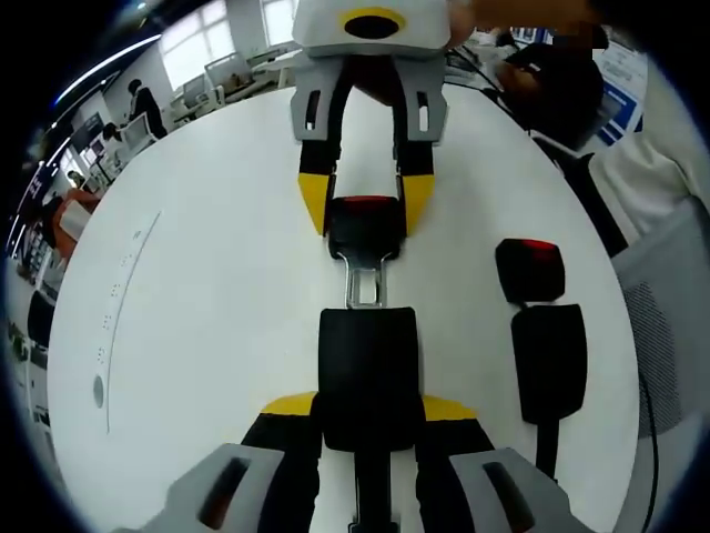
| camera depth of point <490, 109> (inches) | 12.7 |
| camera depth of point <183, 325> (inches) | 5.6 |
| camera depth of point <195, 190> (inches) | 8.7 |
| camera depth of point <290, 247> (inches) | 6.7 |
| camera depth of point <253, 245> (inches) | 6.8 |
